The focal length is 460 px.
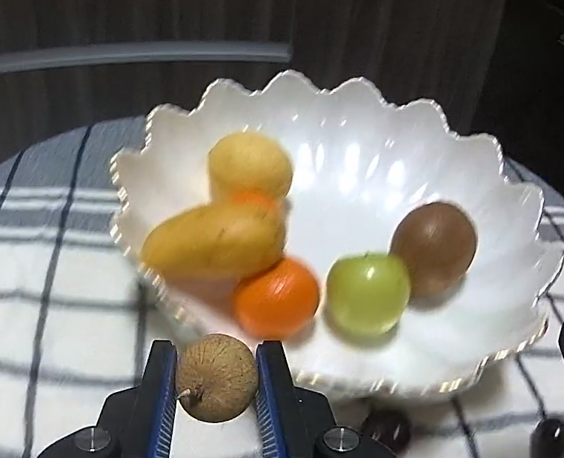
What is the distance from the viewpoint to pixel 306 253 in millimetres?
311

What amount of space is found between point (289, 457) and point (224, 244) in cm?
15.2

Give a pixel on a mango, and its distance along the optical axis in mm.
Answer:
[214, 243], 217 mm

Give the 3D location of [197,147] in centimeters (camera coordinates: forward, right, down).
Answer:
(32.5, -6.1, -5.9)

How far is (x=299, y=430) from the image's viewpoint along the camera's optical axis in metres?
0.080

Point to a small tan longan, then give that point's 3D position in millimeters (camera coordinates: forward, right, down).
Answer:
[218, 378], at (101, -14, 35)

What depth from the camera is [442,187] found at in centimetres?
34.7

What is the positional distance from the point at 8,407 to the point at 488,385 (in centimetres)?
27.9

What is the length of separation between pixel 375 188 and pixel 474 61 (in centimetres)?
63.0

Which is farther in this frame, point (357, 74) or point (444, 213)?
point (357, 74)

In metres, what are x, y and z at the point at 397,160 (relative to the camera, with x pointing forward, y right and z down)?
(0.366, 0.096, -0.056)

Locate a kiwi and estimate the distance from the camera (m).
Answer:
[434,248], 0.258 m

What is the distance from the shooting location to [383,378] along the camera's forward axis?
238 millimetres

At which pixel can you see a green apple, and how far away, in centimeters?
[367, 291], 23.6 centimeters

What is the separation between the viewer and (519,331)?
21.2 centimetres

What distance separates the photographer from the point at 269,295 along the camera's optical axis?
0.229 m

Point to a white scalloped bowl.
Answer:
(481, 187)

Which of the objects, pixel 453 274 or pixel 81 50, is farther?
pixel 81 50

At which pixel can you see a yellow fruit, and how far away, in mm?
(249, 165), 291 mm

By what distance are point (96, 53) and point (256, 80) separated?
0.290 meters

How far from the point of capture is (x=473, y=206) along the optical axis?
325 mm

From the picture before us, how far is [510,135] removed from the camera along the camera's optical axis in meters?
0.766

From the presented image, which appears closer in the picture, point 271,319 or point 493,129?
point 271,319
